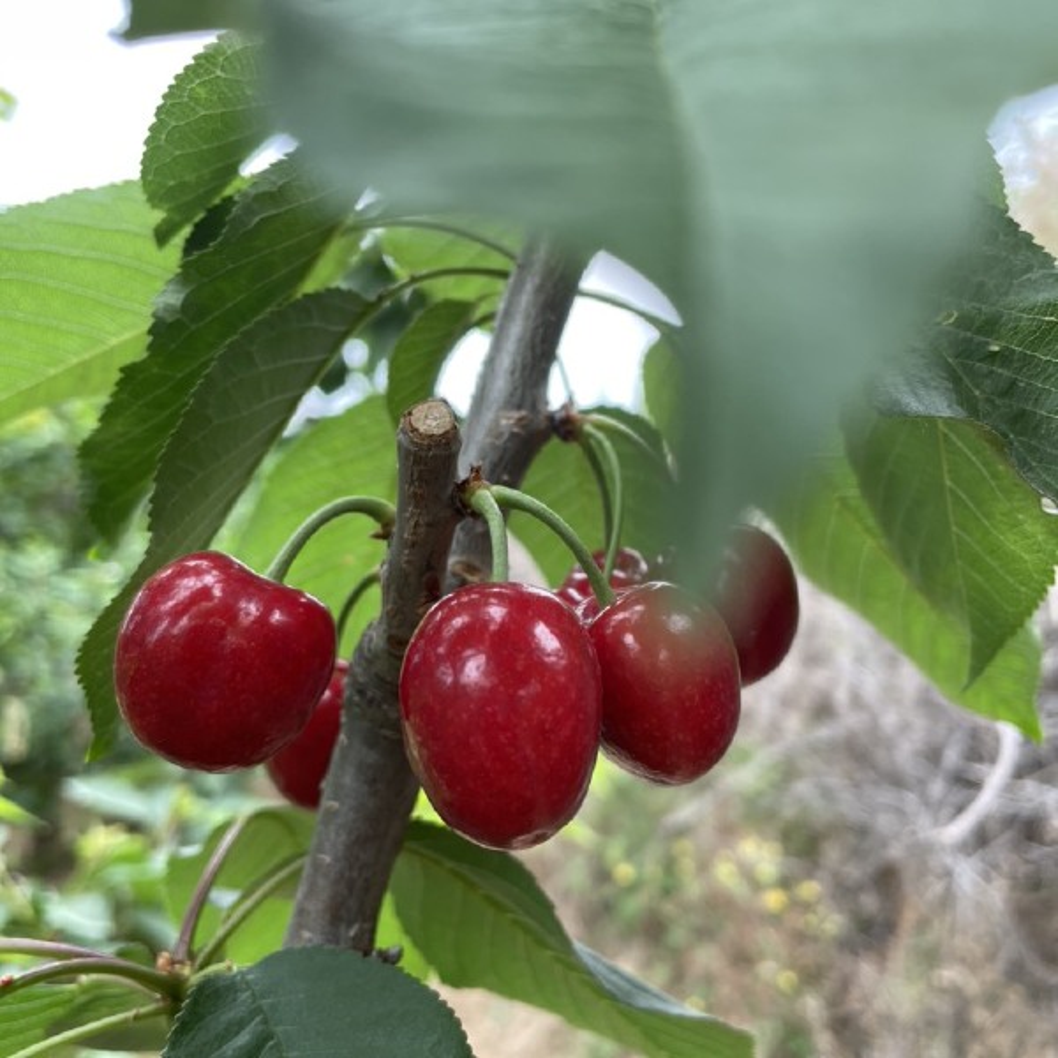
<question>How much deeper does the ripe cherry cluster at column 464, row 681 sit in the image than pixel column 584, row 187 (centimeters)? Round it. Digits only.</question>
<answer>7</answer>
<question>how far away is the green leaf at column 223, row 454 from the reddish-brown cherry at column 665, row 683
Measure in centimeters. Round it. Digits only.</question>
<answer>7</answer>
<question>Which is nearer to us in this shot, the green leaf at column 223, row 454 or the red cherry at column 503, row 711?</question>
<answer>red cherry</answer>
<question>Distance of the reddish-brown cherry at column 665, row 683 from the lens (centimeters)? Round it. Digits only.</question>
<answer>21</answer>
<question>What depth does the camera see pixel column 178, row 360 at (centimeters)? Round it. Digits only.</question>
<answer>25</answer>
